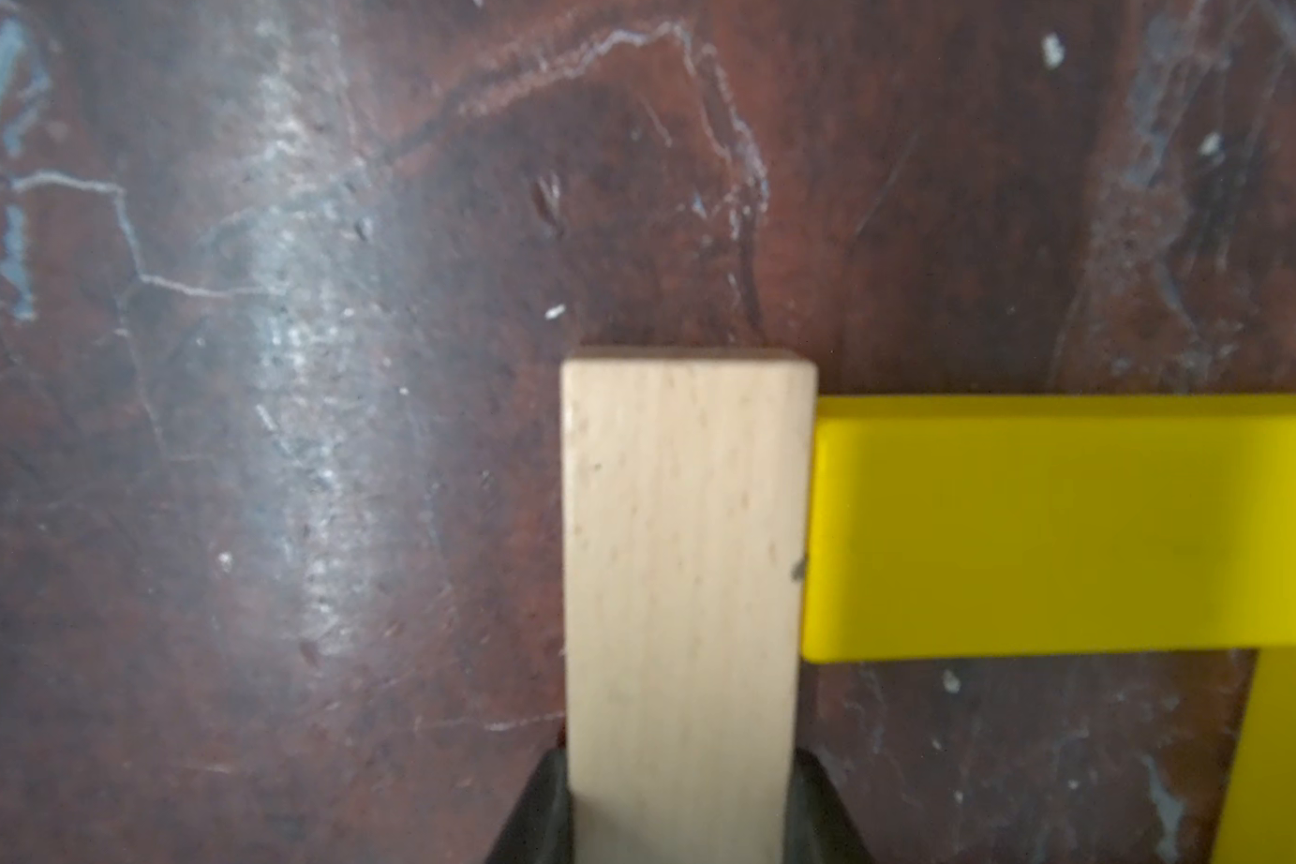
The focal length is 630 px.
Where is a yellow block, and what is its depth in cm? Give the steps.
Pixel: (1014, 522)
Edge pixels: (1159, 397), (1160, 649)
Span in pixels = √((1160 - 1159)² + (649 - 397)²) = 252 px
Real span ≈ 3.1 cm
Depth = focal length · real span / span in pixels = 630 · 3.1 / 252 = 7.8 cm
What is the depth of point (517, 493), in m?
0.088
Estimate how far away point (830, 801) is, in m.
0.081
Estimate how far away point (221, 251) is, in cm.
7.9
